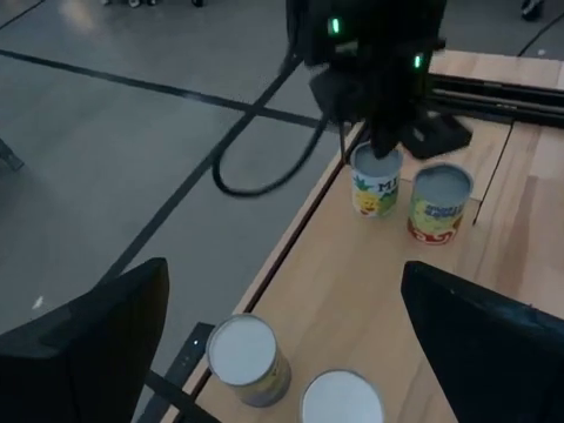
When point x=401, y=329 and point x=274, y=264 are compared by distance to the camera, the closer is point x=401, y=329.
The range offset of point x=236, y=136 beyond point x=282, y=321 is 1.659 metres.
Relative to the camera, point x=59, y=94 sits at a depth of 2.787 metres.
